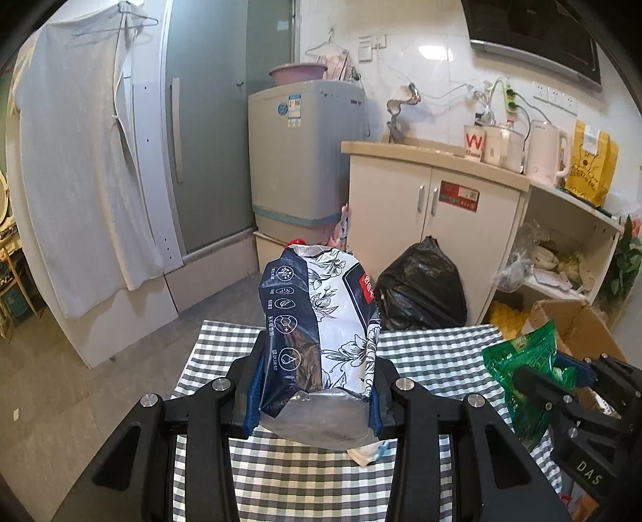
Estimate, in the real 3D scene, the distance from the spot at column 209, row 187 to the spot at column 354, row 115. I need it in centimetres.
80.7 cm

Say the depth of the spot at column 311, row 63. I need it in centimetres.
88.2 cm

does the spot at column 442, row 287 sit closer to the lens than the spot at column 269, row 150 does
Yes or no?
yes

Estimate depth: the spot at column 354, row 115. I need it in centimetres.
101.3 cm

